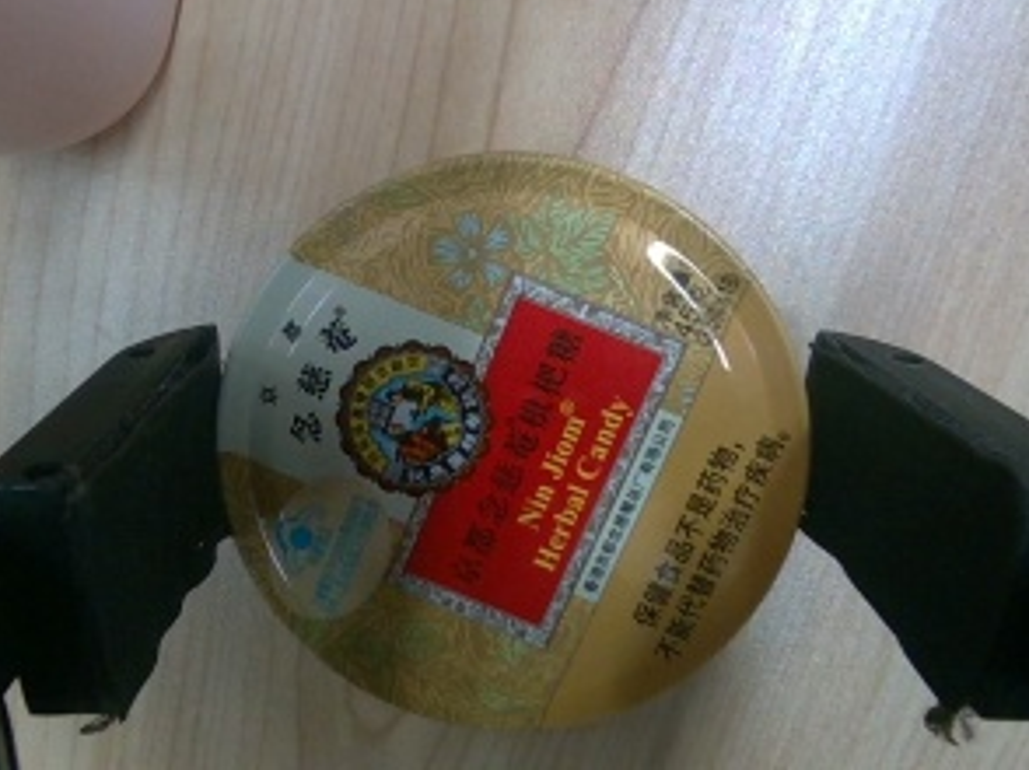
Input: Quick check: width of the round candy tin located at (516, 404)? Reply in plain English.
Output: Somewhere near 6.1 cm.
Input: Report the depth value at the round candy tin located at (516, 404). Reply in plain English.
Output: Estimated at 7.7 cm.
